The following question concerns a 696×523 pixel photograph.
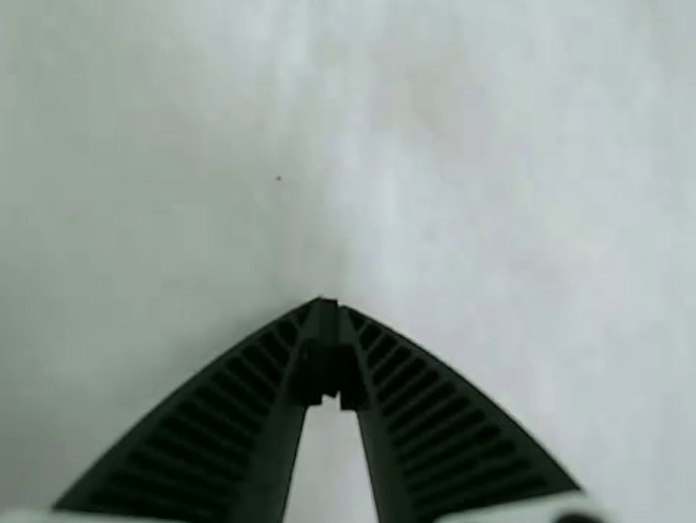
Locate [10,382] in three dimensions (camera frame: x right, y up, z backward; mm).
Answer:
(-72, -26, -145)

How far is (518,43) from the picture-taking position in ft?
0.384

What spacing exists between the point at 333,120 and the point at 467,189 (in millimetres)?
29

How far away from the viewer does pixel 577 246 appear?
123mm

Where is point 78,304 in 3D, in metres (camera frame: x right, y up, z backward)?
(-0.056, -0.009, -0.140)

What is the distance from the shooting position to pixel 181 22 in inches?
4.94

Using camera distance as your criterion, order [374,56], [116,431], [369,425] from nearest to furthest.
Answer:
[369,425], [374,56], [116,431]

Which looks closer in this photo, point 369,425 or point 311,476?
point 369,425

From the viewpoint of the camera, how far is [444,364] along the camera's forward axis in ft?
0.351

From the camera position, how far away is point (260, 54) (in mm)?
124

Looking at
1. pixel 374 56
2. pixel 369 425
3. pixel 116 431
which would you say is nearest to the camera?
pixel 369 425

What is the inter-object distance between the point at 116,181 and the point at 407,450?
81 millimetres

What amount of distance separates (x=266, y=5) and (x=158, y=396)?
0.082m

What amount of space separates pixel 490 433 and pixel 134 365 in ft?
0.261

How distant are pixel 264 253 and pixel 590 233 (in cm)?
6.3

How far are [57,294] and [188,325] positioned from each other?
0.029 m

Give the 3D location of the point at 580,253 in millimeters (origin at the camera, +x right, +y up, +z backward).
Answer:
(44, 2, -123)

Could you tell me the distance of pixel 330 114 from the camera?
0.125 meters

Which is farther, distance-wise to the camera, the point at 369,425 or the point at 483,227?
the point at 483,227

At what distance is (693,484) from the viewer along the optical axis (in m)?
0.128

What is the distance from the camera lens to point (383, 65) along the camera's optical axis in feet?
0.398

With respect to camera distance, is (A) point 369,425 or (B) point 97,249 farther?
(B) point 97,249

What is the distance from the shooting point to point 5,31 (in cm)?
13.1
